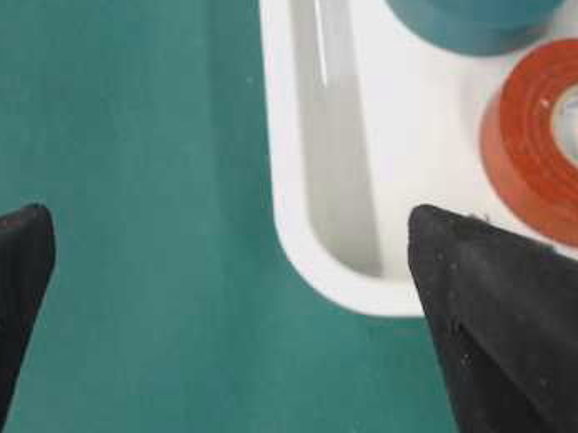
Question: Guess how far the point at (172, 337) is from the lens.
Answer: ~33.4 centimeters.

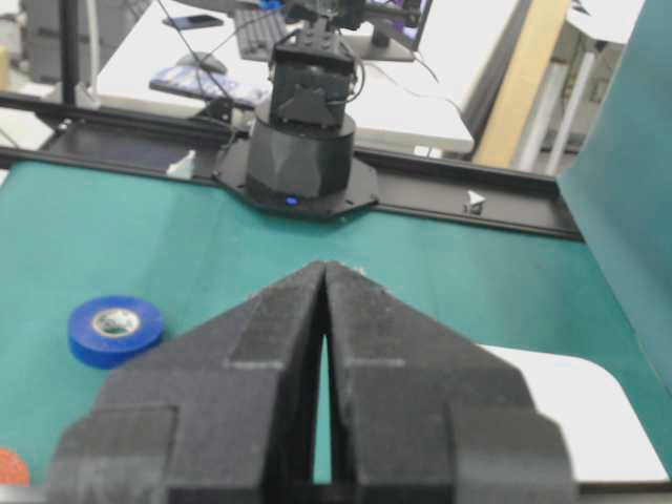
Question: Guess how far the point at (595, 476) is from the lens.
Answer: ~52.2 centimeters.

